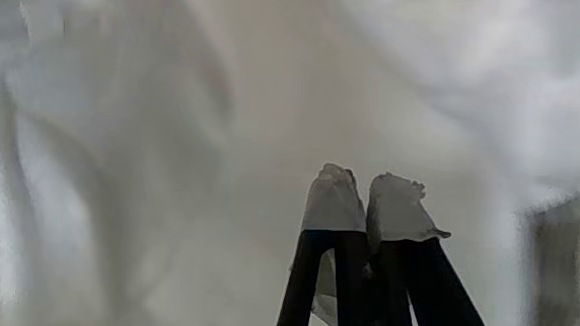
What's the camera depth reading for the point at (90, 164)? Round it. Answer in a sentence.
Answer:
In camera coordinates, the point at (90, 164) has a depth of 19 cm.
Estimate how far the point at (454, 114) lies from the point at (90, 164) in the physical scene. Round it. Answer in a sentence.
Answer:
The distance of the point at (90, 164) from the point at (454, 114) is about 10 cm.
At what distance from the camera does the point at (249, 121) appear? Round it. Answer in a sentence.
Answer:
Seen from the camera, the point at (249, 121) lies at a depth of 18 cm.
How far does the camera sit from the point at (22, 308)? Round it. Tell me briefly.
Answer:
The depth of the point at (22, 308) is 18 cm.
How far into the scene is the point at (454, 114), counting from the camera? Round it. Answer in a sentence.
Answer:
From where the picture was taken, the point at (454, 114) is about 19 cm away.
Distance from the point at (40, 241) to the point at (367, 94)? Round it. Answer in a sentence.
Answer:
In the real scene, the point at (367, 94) and the point at (40, 241) are separated by 10 cm, point to point.
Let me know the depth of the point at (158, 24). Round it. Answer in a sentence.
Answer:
The distance from the camera to the point at (158, 24) is 20 cm.
